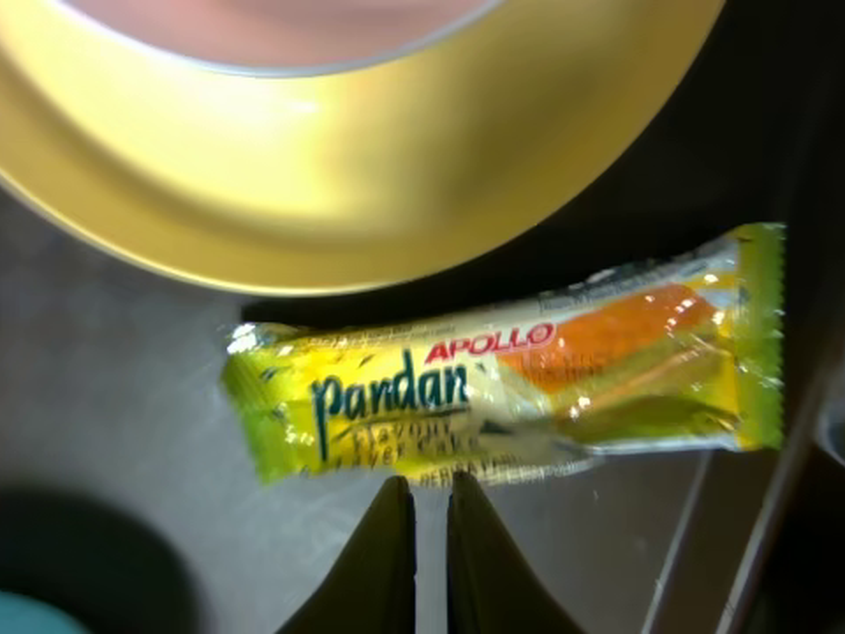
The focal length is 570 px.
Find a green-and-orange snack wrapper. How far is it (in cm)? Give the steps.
Position in the image: (625, 363)
Endpoints: (236, 405), (781, 333)
Span in the image = sqrt((781 - 236)^2 + (405 - 333)^2) = 550 px
Actual span ≈ 13.0 cm
Distance = focal length * actual span / span in the image = 570 * 13.0 / 550 = 13.5 cm
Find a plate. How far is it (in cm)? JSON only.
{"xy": [328, 184], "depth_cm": 13.7}
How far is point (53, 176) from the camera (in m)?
0.13
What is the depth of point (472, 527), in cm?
7.8
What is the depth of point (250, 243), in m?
0.14
